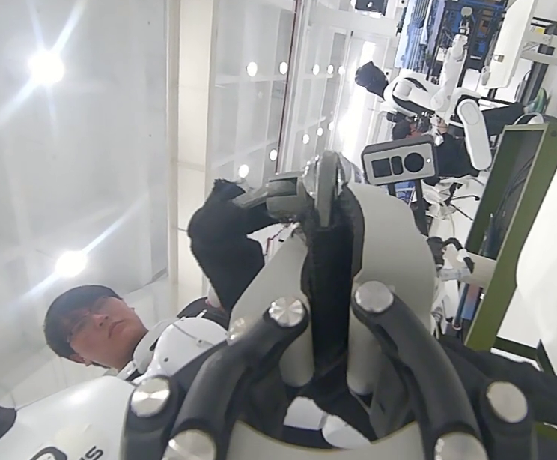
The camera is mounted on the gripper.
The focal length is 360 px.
Query: What's the range from the camera to pixel 34,273, in meters? No need to be exact. Digits only.
Result: 3.8
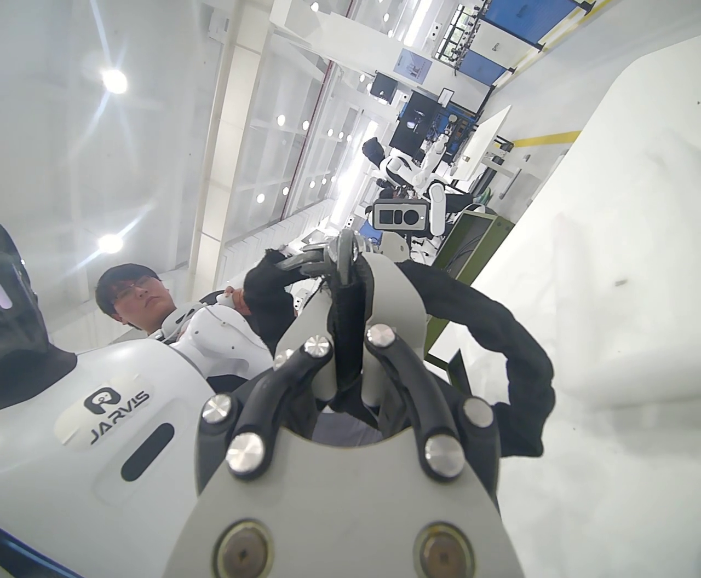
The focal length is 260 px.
Query: What's the range from the camera to pixel 217,98, in meters? No need to be exact. Digits only.
Result: 3.4
